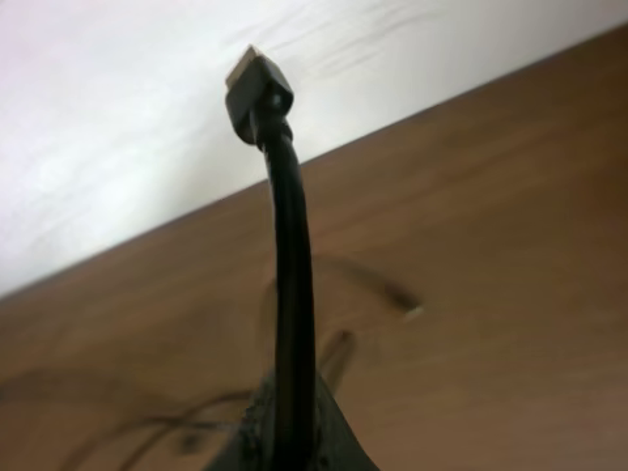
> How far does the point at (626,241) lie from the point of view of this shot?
Approx. 39 cm
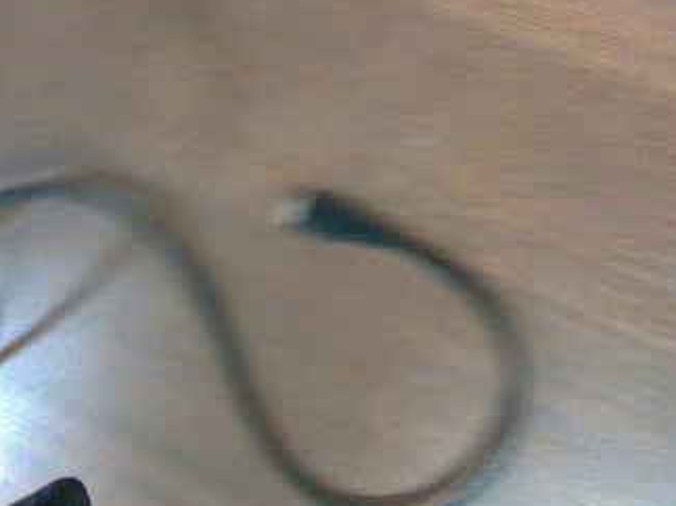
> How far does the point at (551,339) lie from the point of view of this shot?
Approx. 28 cm
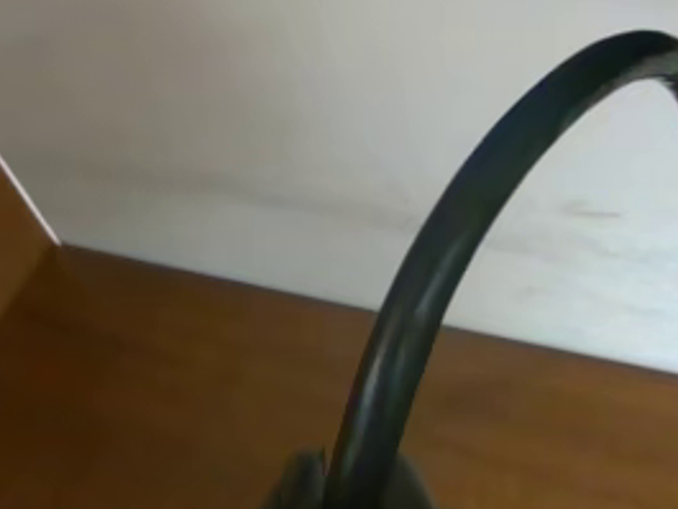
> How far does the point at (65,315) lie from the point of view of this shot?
Approx. 80 cm
